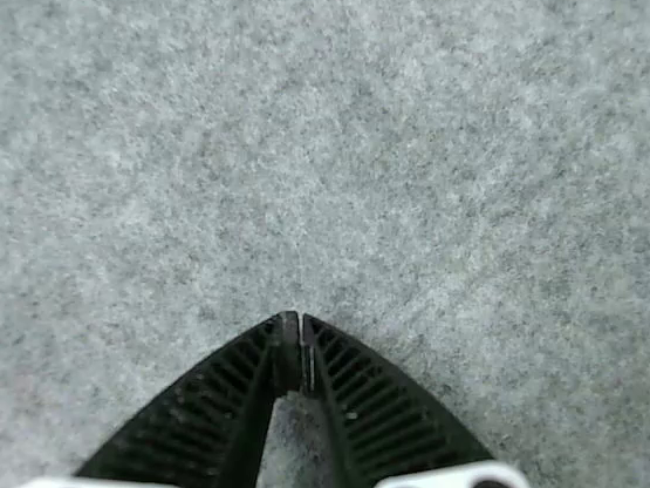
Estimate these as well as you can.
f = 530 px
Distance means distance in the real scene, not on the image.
pixel (x=207, y=463) ↔ pixel (x=226, y=176) distance:
74 millimetres
extra depth of pixel (x=594, y=73) over pixel (x=348, y=395):
43 millimetres
pixel (x=226, y=176) observed depth:
135 millimetres
distance from camera to pixel (x=113, y=358):
127 millimetres
line length pixel (x=113, y=358) to pixel (x=594, y=73):
142 millimetres
distance camera to pixel (x=207, y=463):
82 millimetres
